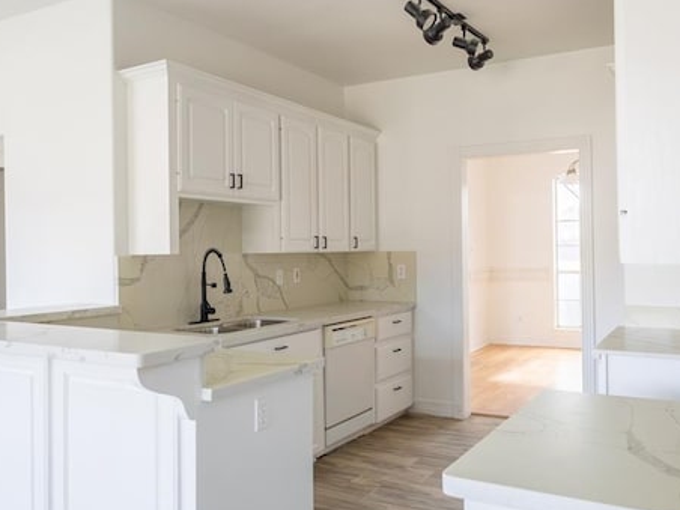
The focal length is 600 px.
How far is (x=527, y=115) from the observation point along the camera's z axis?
4.42 m

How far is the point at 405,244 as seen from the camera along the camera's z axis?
5003 millimetres

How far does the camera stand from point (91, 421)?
2150 millimetres

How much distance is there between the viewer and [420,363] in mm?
4948

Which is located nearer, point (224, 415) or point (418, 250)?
point (224, 415)

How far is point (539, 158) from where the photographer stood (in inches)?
310

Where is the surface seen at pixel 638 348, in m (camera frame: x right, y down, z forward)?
(1.25, 0.39, 2.42)

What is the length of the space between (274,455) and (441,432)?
2.47 metres

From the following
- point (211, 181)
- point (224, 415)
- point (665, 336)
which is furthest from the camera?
point (211, 181)

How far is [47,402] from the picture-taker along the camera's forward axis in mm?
2241

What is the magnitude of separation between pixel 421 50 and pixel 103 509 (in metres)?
3.43

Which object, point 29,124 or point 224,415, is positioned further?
point 29,124

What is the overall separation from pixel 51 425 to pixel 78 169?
160cm

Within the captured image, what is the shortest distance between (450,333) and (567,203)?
157 inches

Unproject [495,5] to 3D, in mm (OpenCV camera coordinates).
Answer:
(905, -1450, 3406)

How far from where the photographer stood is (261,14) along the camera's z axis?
3587 mm

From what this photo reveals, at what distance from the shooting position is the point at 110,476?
2.11 meters

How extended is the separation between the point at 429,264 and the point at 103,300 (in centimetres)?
255

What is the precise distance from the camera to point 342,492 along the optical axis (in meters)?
3.37

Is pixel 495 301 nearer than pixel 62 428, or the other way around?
pixel 62 428

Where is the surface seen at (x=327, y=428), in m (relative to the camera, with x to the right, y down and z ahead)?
(-0.08, 1.12, 3.94)

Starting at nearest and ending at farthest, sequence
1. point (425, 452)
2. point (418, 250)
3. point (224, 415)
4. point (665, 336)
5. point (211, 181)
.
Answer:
point (224, 415) < point (665, 336) < point (211, 181) < point (425, 452) < point (418, 250)

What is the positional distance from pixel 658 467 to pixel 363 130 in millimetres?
3959
